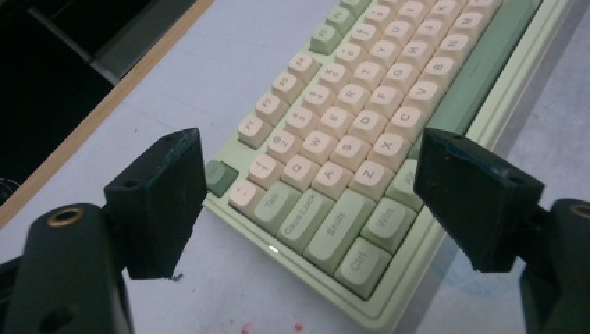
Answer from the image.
In a mirrored copy of the camera image, which side of the Ctrl key at (x=365, y=262) would the green space bar appear on: left or right? Left.
Scanning this photo from bottom to top, which do you reach first, the green space bar or the Ctrl key at (x=365, y=262)? The Ctrl key.
In standard image coordinates, is the x value of the green space bar less than half the image width? No.
Of left or right, which half of the picture contains the part of the keyboard at (x=407, y=66)? Right.
If the robot must leave behind whichever item appears nearer the top of the photo, which of the green space bar or the Ctrl key at (x=365, y=262) does it take? The Ctrl key.
